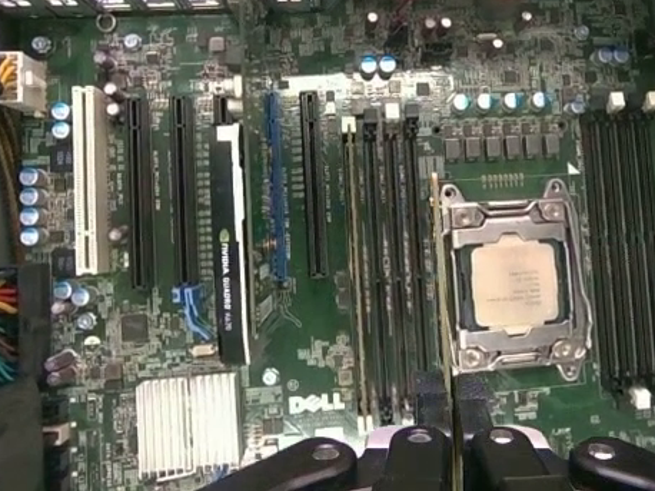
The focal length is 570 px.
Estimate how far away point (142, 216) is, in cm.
26.2
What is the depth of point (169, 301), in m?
0.268
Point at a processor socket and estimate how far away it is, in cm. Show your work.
Position in the image: (522, 308)
Endpoints: (511, 201), (524, 365)
Apparent span = √((524 - 511)² + (365 - 201)²) = 165 px
True span ≈ 8.2 cm
Depth = focal length · true span / apparent span = 570 · 8.2 / 165 = 28.3 cm
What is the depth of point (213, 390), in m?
0.260
